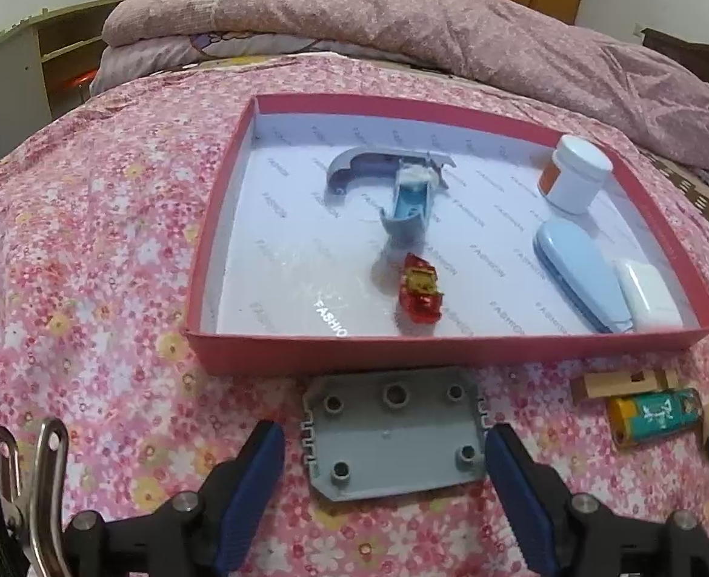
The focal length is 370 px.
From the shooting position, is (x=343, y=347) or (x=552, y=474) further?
(x=343, y=347)

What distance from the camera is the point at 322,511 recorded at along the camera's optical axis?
10.9cm

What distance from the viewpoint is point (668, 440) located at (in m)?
0.130

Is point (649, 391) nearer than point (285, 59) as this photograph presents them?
Yes

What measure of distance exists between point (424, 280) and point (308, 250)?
57 mm

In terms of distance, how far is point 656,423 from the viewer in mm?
126

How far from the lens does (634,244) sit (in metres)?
0.218

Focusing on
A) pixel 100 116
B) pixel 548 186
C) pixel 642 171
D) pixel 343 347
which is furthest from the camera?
pixel 642 171

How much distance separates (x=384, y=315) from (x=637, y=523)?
12.2 centimetres

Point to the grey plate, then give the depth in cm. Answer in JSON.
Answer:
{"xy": [398, 439], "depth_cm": 12.1}

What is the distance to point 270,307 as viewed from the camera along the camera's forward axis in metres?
0.152

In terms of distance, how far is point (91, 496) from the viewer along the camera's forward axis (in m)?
0.099

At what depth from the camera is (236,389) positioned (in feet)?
0.434

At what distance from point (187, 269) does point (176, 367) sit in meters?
0.049

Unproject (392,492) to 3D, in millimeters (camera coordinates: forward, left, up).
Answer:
(111, -12, -68)

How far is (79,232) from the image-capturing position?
17.3 cm

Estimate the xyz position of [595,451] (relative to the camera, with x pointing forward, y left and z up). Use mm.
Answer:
(127, -106, -70)

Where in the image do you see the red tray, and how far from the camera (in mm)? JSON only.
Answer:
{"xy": [446, 351], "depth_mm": 124}

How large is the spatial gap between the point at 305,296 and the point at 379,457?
2.87 inches
